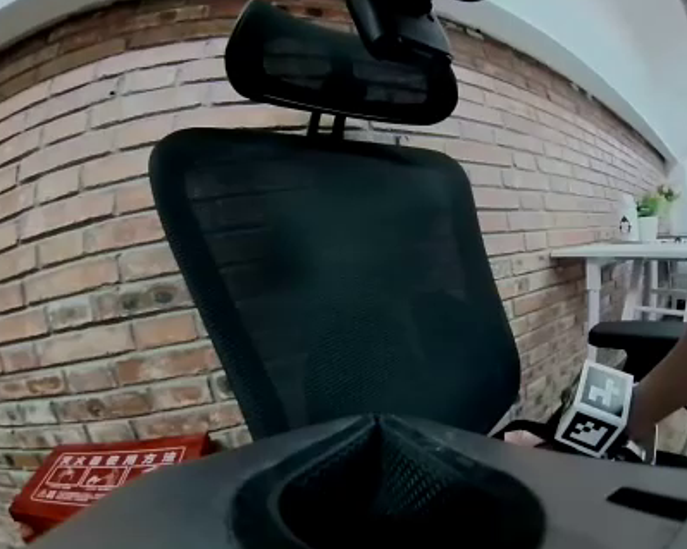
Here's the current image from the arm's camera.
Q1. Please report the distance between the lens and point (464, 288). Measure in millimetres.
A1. 441 mm, roughly.

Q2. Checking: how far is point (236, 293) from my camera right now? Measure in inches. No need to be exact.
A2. Point (236, 293) sits about 12 in away.

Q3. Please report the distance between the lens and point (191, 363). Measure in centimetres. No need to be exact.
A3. Roughly 48 cm.

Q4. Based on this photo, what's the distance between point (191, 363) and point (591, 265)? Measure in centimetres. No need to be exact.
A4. It comes to 121 cm.

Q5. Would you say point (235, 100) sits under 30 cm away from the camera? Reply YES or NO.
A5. NO

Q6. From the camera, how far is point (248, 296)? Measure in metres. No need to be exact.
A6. I'd say 0.32 m.

